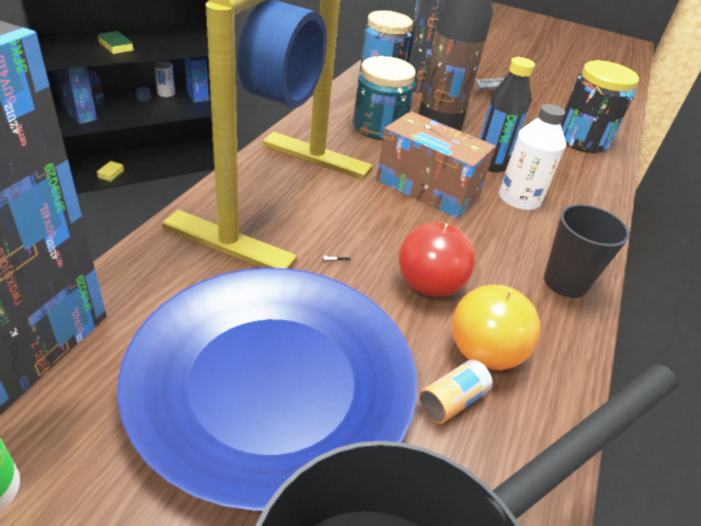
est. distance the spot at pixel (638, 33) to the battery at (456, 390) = 51.0 inches
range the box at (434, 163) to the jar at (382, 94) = 6.6 inches
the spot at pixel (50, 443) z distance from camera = 17.6 inches
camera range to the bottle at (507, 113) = 30.7 inches
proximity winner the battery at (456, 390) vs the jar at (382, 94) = the battery
